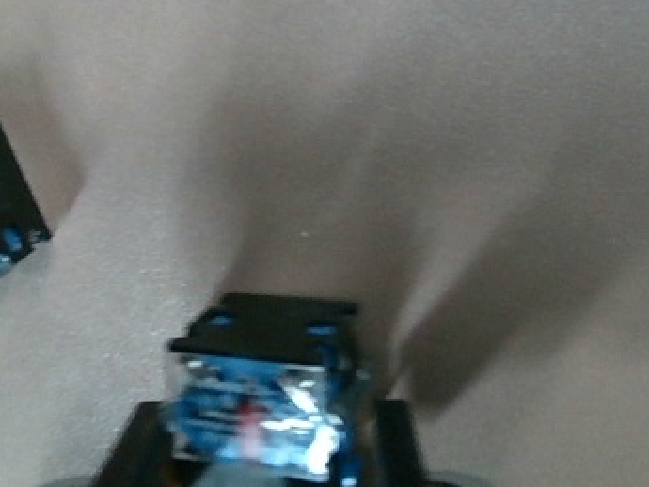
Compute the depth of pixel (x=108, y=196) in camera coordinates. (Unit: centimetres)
About 16.3 centimetres
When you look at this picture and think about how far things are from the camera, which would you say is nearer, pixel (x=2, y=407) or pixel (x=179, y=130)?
Pixel (x=179, y=130)
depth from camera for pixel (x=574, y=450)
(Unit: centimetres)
About 16.7 centimetres
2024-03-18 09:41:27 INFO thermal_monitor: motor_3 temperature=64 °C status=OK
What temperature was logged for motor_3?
64 °C
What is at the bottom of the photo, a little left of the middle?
A shiny blue packet-like object with a black top
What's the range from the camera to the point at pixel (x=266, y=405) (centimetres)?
About 13.9 centimetres
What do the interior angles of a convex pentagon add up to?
The interior angles of a convex pentagon add up to 540 degrees.
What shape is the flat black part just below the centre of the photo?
It is roughly rectangular, with four sides.
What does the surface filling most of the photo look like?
It is a plain, pale greyish surface with soft shadows across it.
